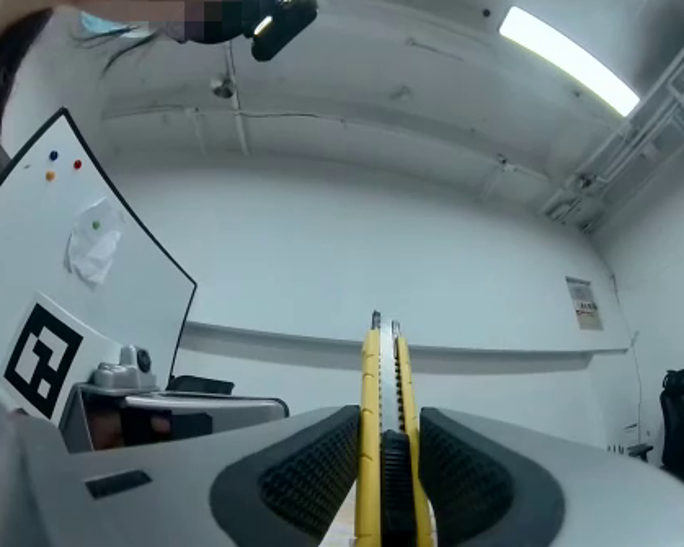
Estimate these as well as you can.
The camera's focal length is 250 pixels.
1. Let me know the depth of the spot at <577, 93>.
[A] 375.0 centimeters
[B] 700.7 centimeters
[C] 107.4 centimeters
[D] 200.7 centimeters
[C] 107.4 centimeters
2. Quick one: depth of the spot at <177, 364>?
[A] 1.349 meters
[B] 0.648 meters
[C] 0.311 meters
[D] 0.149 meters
[A] 1.349 meters
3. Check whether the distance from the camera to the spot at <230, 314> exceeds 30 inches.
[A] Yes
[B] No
[A] Yes
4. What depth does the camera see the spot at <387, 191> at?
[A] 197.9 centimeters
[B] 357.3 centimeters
[A] 197.9 centimeters
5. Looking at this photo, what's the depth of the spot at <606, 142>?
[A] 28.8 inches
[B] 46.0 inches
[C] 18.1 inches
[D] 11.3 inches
[B] 46.0 inches
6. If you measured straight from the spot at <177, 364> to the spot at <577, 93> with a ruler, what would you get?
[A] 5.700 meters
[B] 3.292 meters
[B] 3.292 meters
